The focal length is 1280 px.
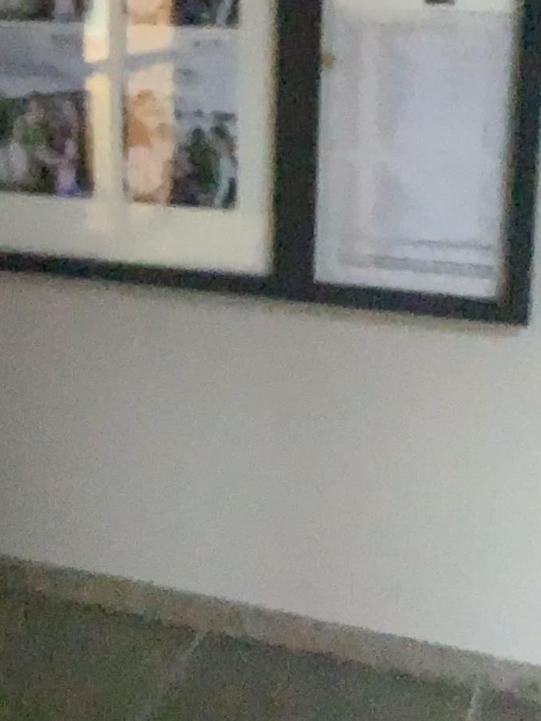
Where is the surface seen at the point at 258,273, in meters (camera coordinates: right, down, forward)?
(-0.03, -0.21, 3.02)

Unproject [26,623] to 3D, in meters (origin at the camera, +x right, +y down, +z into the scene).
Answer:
(-0.61, 0.65, 3.27)

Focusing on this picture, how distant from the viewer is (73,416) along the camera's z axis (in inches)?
131

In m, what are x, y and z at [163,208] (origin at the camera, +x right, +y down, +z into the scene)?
(-0.26, -0.37, 3.06)

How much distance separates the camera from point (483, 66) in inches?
108

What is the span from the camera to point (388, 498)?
311 centimetres

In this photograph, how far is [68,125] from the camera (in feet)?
10.1

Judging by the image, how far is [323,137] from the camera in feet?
9.41

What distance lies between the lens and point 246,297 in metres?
3.07

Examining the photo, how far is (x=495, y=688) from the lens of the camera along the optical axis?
121 inches

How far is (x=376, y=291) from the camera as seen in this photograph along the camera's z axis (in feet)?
9.65

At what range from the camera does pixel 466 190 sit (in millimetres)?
2833
